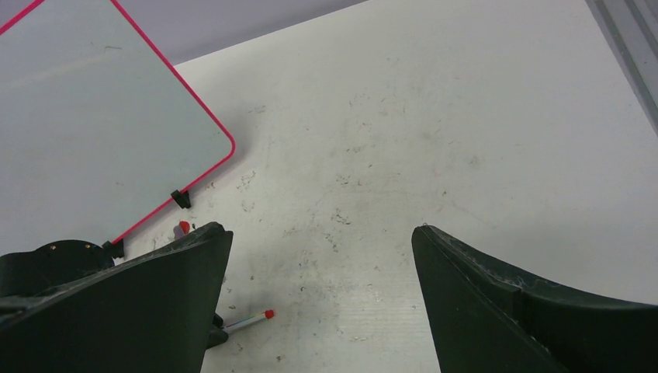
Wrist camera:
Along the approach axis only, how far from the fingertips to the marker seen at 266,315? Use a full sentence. Ignoring sideways offset, the marker seen at 266,315 is ahead of the fingertips along the tool axis by 0.064 m.
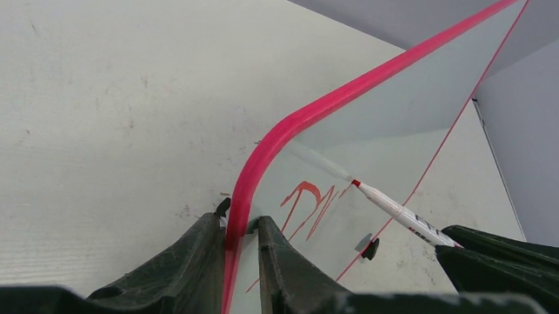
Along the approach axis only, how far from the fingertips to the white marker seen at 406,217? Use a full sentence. Ignoring sideways offset, the white marker seen at 406,217 is ahead of the fingertips along the tool axis by 0.045 m.
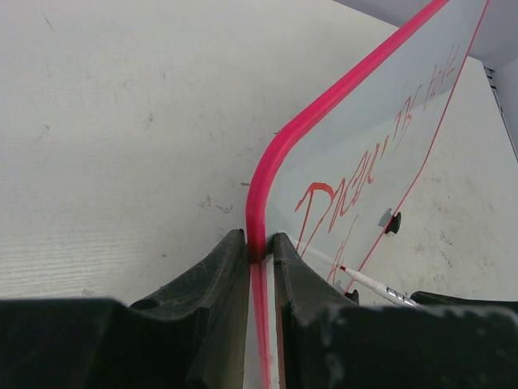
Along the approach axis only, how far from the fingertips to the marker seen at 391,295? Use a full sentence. Ignoring sideways offset, the marker seen at 391,295 is ahead of the fingertips along the tool axis by 0.046 m.
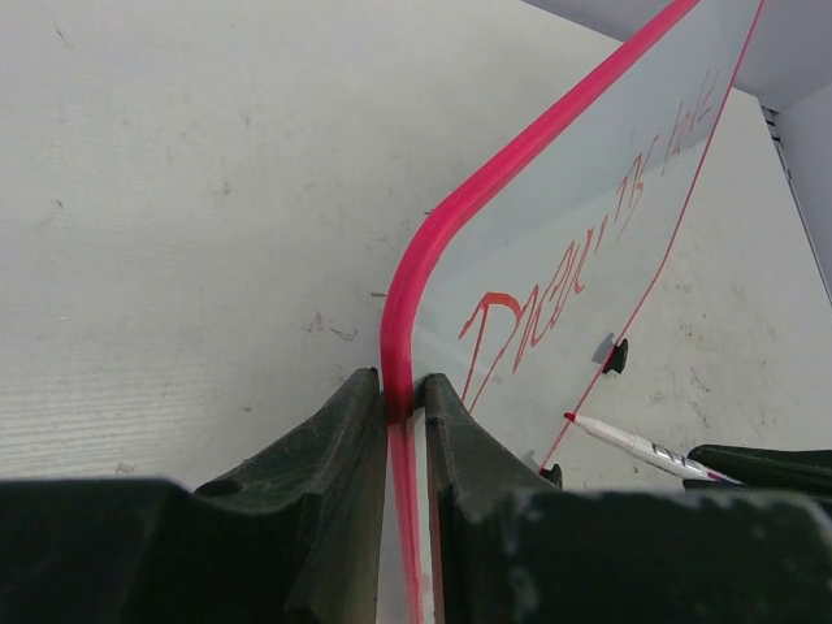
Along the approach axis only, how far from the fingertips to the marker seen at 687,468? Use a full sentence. Ignoring sideways offset, the marker seen at 687,468 is ahead of the fingertips along the tool axis by 0.034 m.
